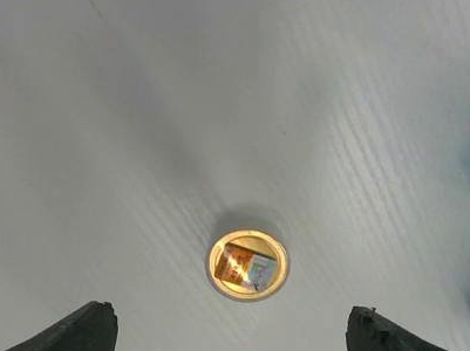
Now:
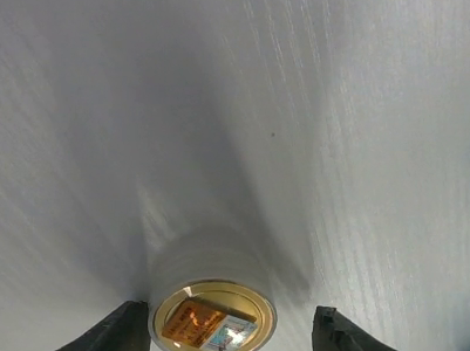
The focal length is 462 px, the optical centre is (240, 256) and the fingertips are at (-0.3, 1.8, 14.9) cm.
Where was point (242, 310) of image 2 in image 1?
[265, 251]
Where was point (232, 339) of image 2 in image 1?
[261, 276]
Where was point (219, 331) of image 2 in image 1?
[251, 269]
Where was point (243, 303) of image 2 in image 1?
[265, 245]
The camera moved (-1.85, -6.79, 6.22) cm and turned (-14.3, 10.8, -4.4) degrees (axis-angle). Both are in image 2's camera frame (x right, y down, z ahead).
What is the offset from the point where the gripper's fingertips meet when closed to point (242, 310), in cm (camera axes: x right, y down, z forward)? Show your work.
In image 1: (265, 251)
Lens distortion: small
Corrected for the turn = (265, 251) rotated by (14.3, -10.8, 4.4) degrees = (181, 131)
Disparity in y = 131 - 310 = -179 px
Pixels from centre = 131 - 256 = -125 px
Depth = (focal length · move down - pixels from centre · move ahead) / disparity = (462 · (-6.79) - (-125) · 6.22) / (-179) = (-3136.98 - (-777.5)) / (-179) = -2359.48 / (-179) = 13.2 cm
Right of the camera = (x - centre x) · depth / focal length = (242 - 240) · 13.2 / 462 = 0.1 cm
Down from the camera = (y - centre y) · depth / focal length = (310 - 256) · 13.2 / 462 = 1.5 cm
Offset = (right, down, depth) - fingertips = (0.1, 1.5, 13.2) - (-0.3, 1.8, 14.9) = (0.4, -0.3, -1.7) cm
Is that point where the fingertips would close? maybe
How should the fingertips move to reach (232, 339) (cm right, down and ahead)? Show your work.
In image 1: (261, 276)
Lens distortion: small
Corrected for the turn = (261, 276) rotated by (14.3, -10.8, 4.4) degrees = (176, 157)
Disparity in y = 157 - 339 = -182 px
Pixels from centre = 157 - 256 = -99 px
Depth = (focal length · move down - pixels from centre · move ahead) / disparity = (462 · (-6.79) - (-99) · 6.22) / (-182) = (-3136.98 - (-615.78)) / (-182) = -2521.2 / (-182) = 13.9 cm
Right of the camera = (x - centre x) · depth / focal length = (232 - 240) · 13.9 / 462 = -0.2 cm
Down from the camera = (y - centre y) · depth / focal length = (339 - 256) · 13.9 / 462 = 2.5 cm
Offset = (right, down, depth) - fingertips = (-0.2, 2.5, 13.9) - (-0.3, 1.8, 14.9) = (0.1, 0.7, -1.0) cm
Is that point where the fingertips would close? yes
